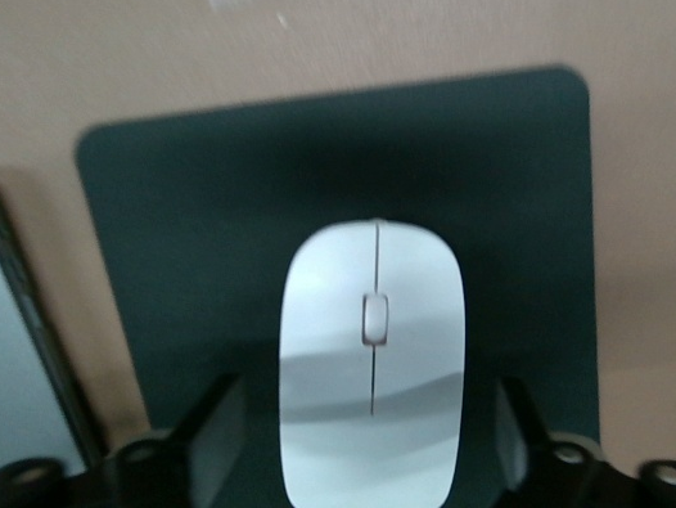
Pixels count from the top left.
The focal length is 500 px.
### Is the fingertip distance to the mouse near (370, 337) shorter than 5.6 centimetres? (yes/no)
yes

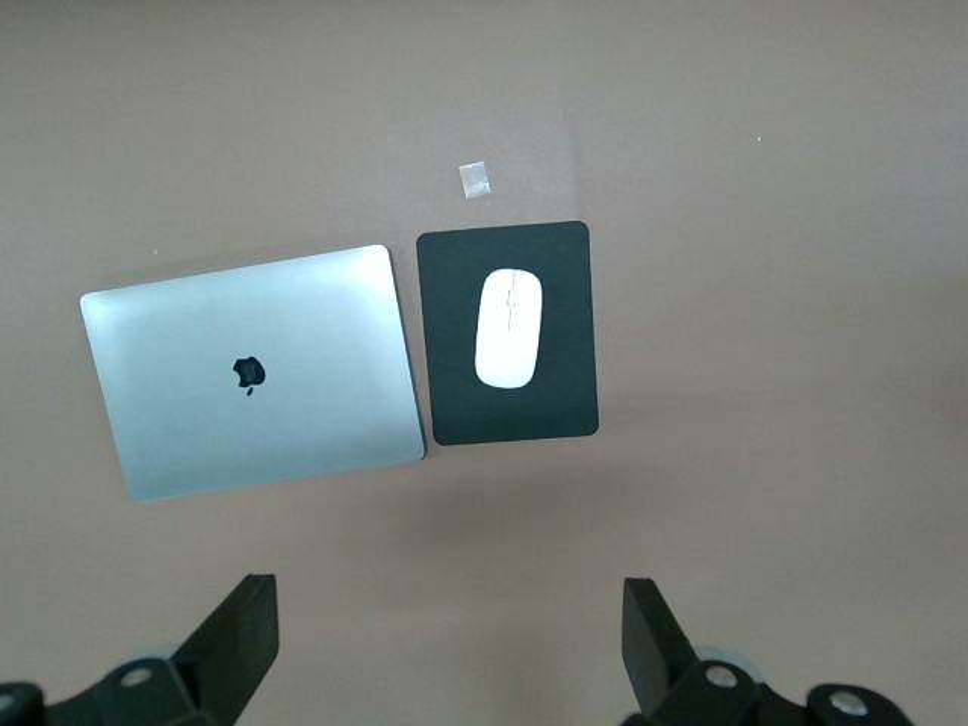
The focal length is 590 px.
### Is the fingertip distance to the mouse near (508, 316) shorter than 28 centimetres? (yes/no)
no

